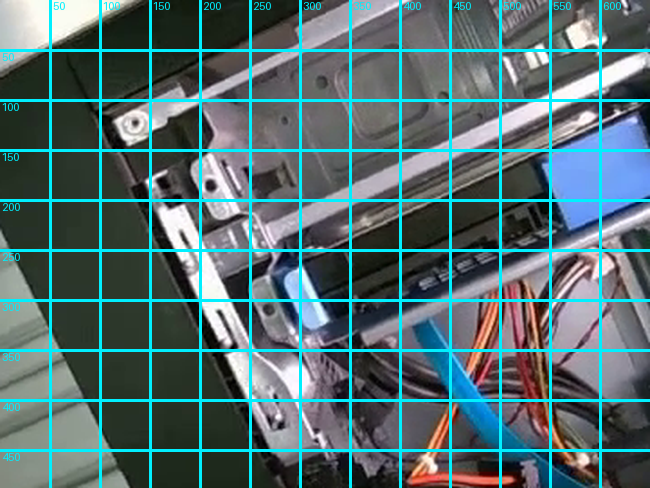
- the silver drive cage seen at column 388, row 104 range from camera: 0.33 m
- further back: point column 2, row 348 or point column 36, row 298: Point column 2, row 348
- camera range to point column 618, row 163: 0.18 m
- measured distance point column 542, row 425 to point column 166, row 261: 0.18 m
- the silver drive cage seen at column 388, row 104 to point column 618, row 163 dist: 0.16 m
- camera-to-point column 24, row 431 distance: 0.37 m
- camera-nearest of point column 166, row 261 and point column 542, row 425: Point column 166, row 261
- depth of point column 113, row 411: 0.18 m
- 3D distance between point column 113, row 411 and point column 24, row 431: 0.22 m
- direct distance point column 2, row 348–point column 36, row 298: 0.21 m
